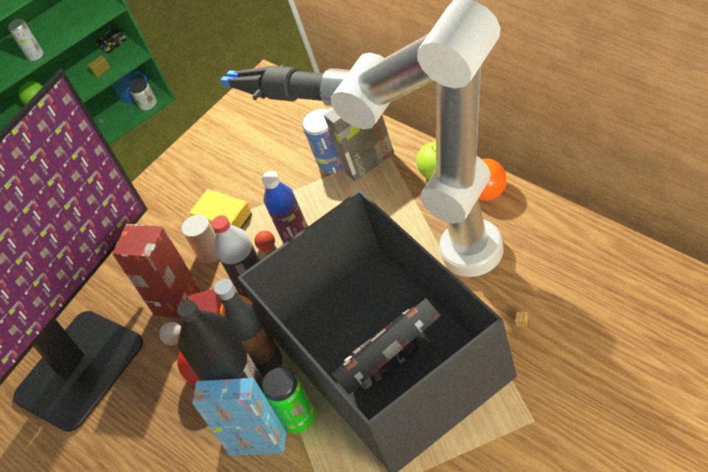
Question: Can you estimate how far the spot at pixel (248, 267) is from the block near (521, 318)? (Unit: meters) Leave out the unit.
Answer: 0.49

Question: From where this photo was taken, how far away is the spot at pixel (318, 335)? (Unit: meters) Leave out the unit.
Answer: 1.93

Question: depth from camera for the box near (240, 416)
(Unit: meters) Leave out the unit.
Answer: 1.71

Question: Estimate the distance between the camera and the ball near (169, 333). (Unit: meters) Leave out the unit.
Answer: 1.97

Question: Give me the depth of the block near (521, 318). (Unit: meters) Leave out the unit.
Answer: 1.83

